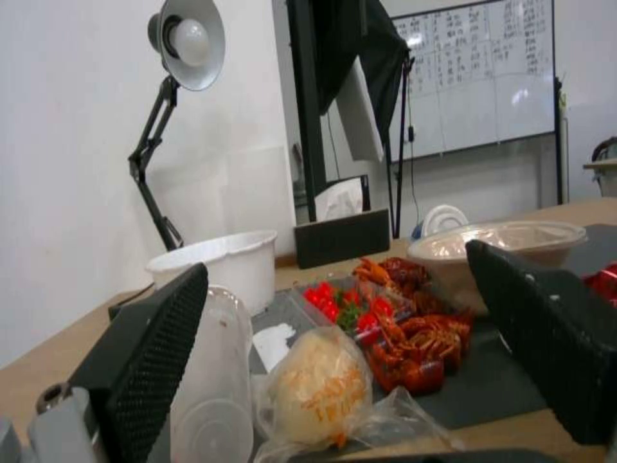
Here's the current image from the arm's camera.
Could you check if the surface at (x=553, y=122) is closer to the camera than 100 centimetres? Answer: no
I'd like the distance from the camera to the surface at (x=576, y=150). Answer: The depth is 278 centimetres.
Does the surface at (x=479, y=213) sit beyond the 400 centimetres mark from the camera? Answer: no
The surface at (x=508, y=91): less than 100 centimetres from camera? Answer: no
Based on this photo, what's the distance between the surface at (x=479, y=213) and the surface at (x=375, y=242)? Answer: My estimate is 280 centimetres.
